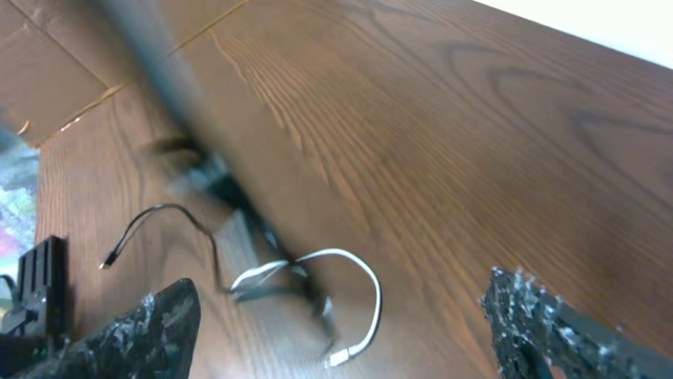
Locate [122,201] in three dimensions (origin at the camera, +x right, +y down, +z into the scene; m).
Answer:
(-0.339, 0.022, 0.546)

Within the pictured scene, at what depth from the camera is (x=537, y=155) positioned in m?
0.349

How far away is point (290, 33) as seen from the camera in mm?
647

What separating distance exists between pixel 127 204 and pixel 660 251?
25.39 inches

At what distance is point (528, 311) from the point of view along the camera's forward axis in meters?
0.076

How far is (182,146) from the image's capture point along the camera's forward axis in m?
0.568

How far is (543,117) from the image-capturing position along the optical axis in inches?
14.54

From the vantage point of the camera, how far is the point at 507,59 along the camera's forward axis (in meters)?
0.431

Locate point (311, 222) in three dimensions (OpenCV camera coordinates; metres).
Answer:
(-0.025, 0.041, 0.399)

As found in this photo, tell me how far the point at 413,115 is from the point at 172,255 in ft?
1.187

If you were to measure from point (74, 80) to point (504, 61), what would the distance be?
32.88 inches

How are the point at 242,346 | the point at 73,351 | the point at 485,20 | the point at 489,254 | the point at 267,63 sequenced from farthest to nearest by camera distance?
the point at 267,63 → the point at 485,20 → the point at 242,346 → the point at 489,254 → the point at 73,351

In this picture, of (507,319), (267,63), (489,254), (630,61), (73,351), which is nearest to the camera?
(73,351)

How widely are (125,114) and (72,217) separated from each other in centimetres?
24.0

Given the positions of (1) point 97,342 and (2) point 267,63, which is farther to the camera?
(2) point 267,63

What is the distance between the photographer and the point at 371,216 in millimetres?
377

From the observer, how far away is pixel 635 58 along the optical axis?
1.215ft

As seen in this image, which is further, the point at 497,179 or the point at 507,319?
the point at 497,179

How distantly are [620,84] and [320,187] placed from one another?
0.346 meters

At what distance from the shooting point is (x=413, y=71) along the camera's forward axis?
47.8cm

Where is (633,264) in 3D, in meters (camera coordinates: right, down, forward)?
(0.241, 0.062, 0.272)

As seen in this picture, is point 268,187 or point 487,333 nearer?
point 487,333

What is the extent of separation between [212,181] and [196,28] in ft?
1.560
